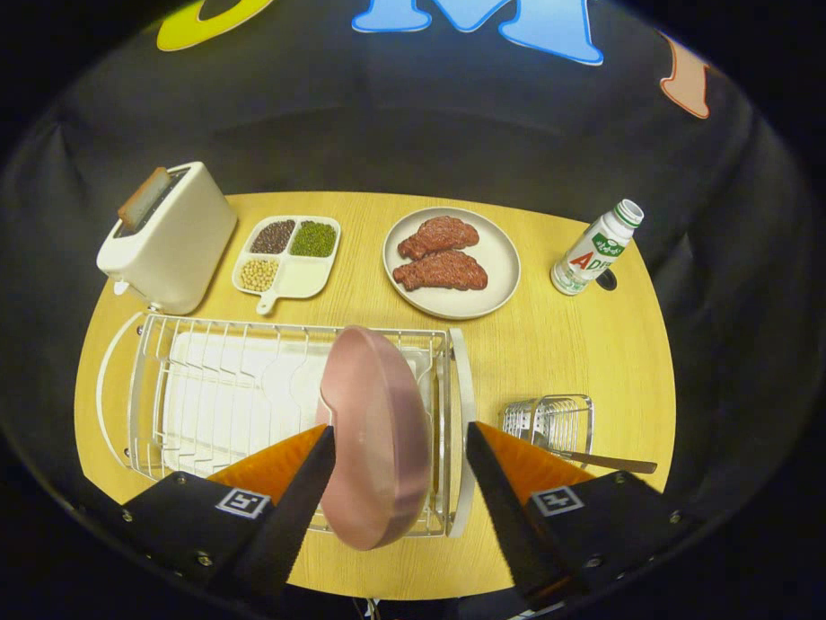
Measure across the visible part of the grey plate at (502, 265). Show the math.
Physical span ≈ 20.4 cm
Edge pixels: (383, 263), (520, 263)
Apparent span = 520 − 383 = 137 px
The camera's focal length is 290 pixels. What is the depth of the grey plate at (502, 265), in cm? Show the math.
Distance from the camera = focal length × physical span ÷ apparent span = 290 × 20.4 ÷ 137 = 43.2 cm
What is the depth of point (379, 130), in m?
0.379
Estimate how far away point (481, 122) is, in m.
0.348
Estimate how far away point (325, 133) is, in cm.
38.2
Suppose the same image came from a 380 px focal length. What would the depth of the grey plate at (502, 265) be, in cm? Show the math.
Distance from the camera = focal length × physical span ÷ apparent span = 380 × 20.4 ÷ 137 = 56.6 cm
